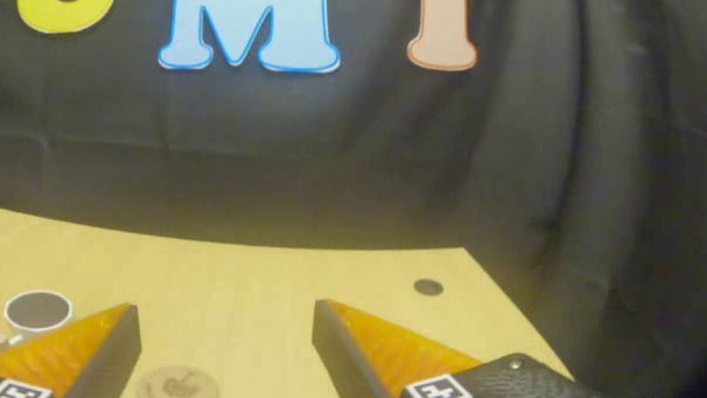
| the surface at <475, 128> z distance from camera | 77 cm. |
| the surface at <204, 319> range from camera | 47 cm. |
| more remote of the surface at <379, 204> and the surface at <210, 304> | The surface at <379, 204>. |
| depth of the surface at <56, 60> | 56 cm. |
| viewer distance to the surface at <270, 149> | 71 cm. |
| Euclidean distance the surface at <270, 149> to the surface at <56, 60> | 53 cm. |
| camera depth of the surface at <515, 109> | 76 cm. |
